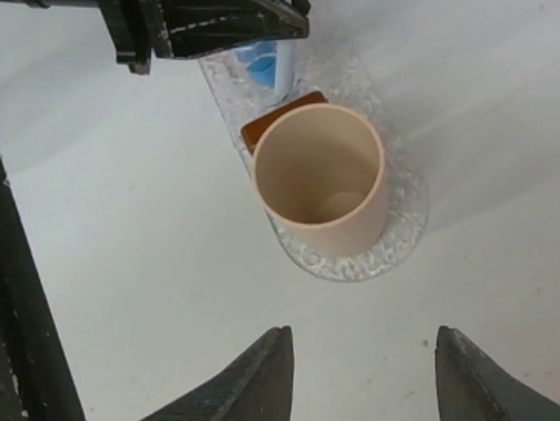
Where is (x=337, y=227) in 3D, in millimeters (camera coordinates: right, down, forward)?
(33, 10, 344)

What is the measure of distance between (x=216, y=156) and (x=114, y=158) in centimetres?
8.9

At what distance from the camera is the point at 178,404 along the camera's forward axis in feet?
0.319

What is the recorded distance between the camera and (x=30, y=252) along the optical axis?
0.526 meters

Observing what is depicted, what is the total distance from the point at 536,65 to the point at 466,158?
0.093 metres

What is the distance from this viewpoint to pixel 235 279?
0.461m

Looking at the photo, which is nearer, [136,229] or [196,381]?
[196,381]

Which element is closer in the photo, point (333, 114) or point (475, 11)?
point (333, 114)

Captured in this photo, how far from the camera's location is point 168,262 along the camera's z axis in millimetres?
481

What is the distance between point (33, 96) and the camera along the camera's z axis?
1.881ft

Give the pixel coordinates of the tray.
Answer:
(392,229)

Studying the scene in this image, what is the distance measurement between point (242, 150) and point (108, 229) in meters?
0.125

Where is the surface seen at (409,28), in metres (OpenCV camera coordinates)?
(0.106, -0.147, 0.495)

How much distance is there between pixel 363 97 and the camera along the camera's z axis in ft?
1.585

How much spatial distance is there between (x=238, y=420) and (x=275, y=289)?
0.362 meters

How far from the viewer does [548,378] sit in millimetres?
375

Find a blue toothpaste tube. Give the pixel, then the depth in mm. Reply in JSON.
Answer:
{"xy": [264, 60], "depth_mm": 461}

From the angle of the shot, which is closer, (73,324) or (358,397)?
(358,397)

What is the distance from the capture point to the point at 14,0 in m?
0.331

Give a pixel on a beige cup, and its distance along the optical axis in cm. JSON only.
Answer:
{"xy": [318, 176], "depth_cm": 42.5}
